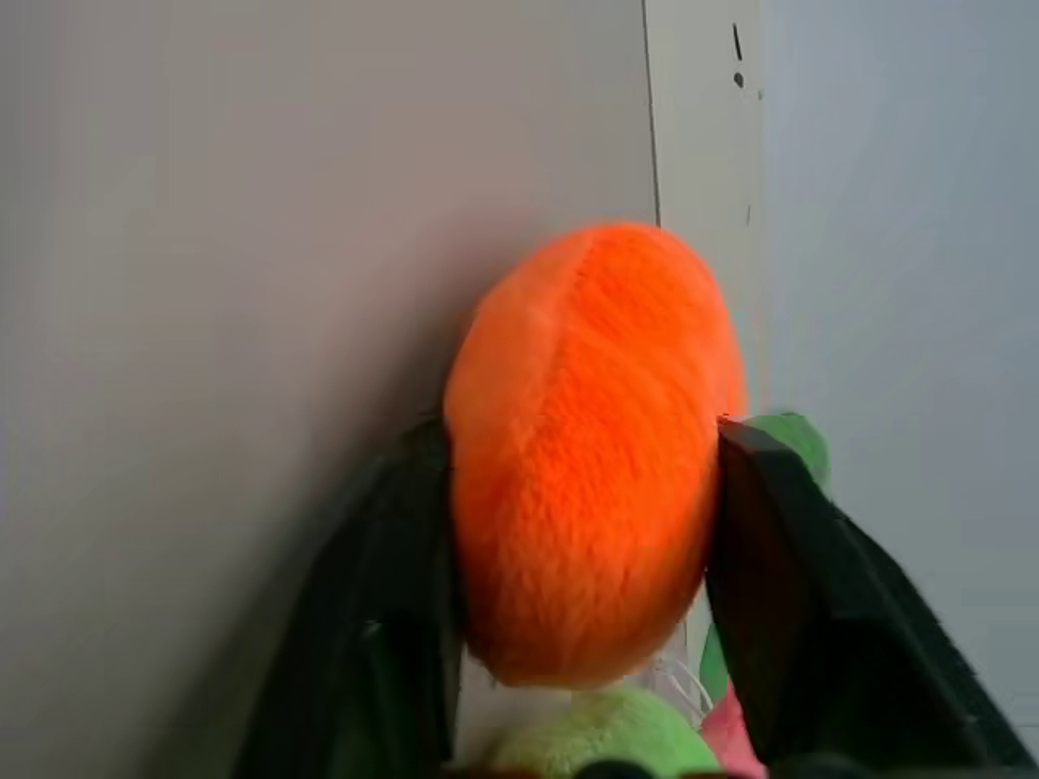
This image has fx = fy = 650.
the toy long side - 6.2 centimetres
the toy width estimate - 3.3 centimetres
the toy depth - 7.2 centimetres
